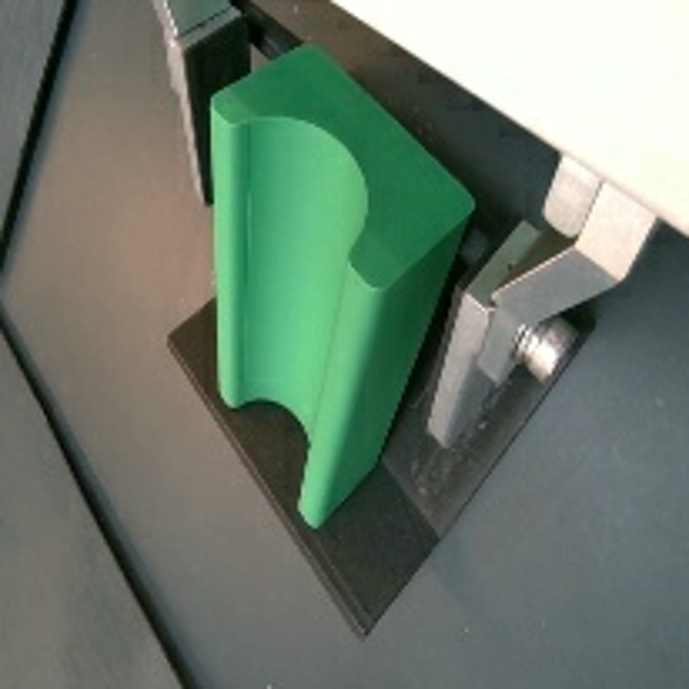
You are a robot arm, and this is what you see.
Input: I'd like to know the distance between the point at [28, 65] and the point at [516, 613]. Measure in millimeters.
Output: 329mm
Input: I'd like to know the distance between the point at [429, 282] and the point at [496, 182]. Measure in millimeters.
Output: 75mm
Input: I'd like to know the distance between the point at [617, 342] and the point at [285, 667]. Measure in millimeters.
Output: 174mm
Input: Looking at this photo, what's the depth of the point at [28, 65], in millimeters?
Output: 292mm
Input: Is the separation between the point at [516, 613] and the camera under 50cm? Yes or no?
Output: Yes
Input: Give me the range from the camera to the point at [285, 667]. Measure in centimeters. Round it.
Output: 24cm
